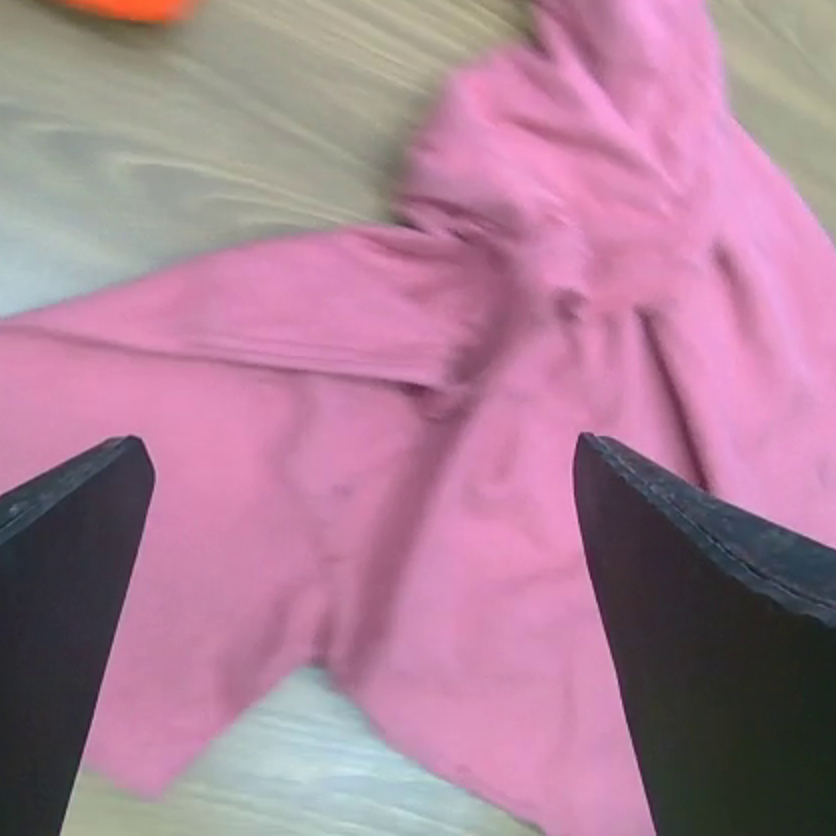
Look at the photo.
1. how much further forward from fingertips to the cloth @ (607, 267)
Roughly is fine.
21cm along the approach axis.
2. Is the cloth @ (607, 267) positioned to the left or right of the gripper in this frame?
I'd say right.
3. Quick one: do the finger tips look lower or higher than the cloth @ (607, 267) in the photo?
The finger tips are lower in the photo.
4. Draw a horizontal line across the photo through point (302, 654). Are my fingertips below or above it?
In the photo, the fingertips are above point (302, 654).
